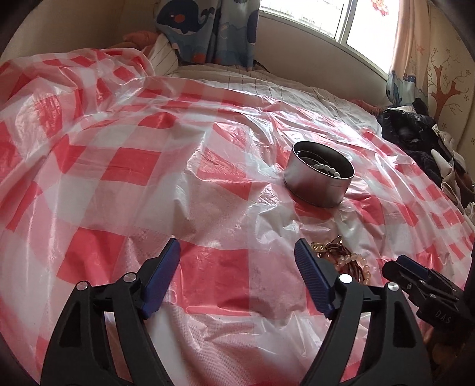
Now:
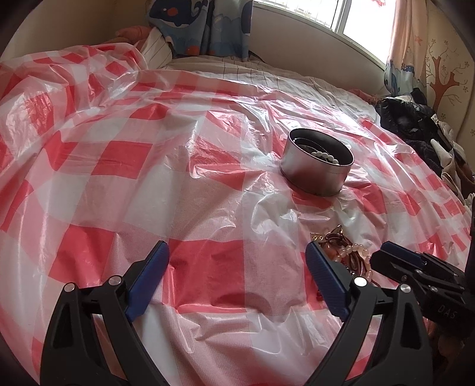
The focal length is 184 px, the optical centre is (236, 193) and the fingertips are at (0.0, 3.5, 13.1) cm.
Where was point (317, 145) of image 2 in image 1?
[319, 158]
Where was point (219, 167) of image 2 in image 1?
[226, 178]
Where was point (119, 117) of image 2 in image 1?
[127, 123]
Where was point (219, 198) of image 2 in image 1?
[226, 208]
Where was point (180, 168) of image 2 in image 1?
[188, 177]
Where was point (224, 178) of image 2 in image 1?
[230, 188]
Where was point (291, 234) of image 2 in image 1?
[293, 244]
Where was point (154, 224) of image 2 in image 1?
[165, 228]
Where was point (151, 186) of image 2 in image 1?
[161, 193]
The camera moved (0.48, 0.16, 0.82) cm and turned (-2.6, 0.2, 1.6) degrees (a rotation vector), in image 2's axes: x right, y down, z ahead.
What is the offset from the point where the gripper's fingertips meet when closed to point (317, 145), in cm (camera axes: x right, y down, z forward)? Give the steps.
Same point in image 1: (319, 158)
Lens distortion: small
Without the rotation = (319, 158) rotated by (2.6, -0.2, -1.6) degrees = (318, 147)
Disparity in y = 147 - 145 = 2 px, too small to triangulate
Depth ≈ 25.3 cm
Right of the camera ≈ 12.3 cm
Down from the camera ≈ -7.2 cm
Offset = (right, down, depth) - fingertips = (12.3, -7.2, 25.3) - (0.0, 3.5, 13.1) = (12.3, -10.7, 12.2) cm
Would the fingertips close on that exact spot? no
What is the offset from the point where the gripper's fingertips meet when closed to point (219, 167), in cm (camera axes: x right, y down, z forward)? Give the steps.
Same point in image 1: (226, 178)
Lens distortion: small
Without the rotation = (226, 178) rotated by (2.6, -0.2, -1.6) degrees = (225, 170)
Disparity in x = 225 - 219 = 6 px, too small to triangulate
Depth ≈ 16.2 cm
Right of the camera = (x - centre x) * depth / focal length = (219 - 236) * 16.2 / 184 = -1.5 cm
Down from the camera = (y - centre y) * depth / focal length = (167 - 193) * 16.2 / 184 = -2.3 cm
Offset = (right, down, depth) - fingertips = (-1.5, -2.3, 16.2) - (0.0, 3.5, 13.1) = (-1.5, -5.8, 3.1) cm
Would the fingertips close on that exact spot? no
